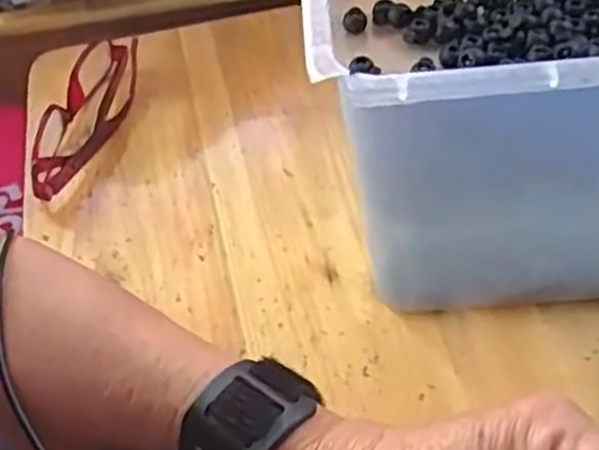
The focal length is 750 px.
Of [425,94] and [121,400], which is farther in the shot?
[121,400]

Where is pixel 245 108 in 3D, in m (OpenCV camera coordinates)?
(-0.033, -0.070, 0.465)

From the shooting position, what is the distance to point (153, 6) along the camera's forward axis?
0.567 m

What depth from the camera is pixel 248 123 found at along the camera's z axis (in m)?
0.455

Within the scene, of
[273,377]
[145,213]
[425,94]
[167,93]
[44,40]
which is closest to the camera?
[425,94]

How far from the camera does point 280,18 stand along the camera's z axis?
523 millimetres

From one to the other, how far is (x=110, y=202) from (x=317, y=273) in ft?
0.412

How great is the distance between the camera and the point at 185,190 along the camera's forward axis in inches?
16.45

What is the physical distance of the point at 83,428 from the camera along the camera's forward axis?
27.2cm

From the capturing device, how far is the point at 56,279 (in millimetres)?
301

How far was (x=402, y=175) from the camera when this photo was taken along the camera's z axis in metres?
0.277

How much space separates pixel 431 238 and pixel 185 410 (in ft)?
0.402

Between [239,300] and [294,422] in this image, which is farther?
[239,300]

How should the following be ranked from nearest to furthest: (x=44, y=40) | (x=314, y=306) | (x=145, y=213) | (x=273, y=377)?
1. (x=273, y=377)
2. (x=314, y=306)
3. (x=145, y=213)
4. (x=44, y=40)

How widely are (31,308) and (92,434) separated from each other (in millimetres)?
54

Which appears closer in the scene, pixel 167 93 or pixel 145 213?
pixel 145 213

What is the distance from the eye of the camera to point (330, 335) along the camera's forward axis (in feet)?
1.127

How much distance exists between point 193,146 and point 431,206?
191 mm

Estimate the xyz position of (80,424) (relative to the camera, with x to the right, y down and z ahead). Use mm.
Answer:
(-81, 73, 273)

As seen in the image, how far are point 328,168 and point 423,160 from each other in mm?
155

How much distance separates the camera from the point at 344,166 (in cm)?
41.8

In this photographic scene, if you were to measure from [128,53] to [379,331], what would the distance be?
26.0cm

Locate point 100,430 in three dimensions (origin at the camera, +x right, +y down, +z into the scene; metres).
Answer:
(-0.072, 0.075, 0.271)
